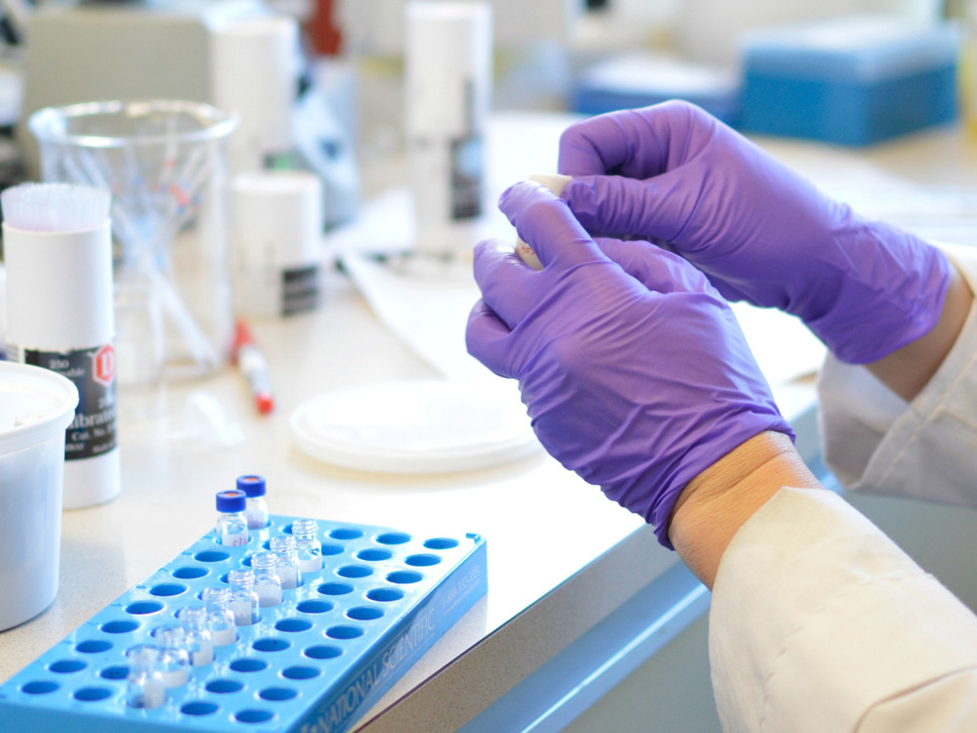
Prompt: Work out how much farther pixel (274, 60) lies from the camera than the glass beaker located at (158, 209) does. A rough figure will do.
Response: Roughly 6 inches.

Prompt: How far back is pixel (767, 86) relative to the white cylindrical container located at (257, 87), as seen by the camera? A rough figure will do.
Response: 12 inches.

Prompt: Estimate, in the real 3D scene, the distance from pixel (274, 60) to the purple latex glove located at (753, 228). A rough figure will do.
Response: Around 14 inches, point to point.

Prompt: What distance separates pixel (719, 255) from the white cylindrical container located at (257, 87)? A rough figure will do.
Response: My estimate is 13 inches.

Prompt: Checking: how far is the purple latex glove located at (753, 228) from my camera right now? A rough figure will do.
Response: That's 27 inches.

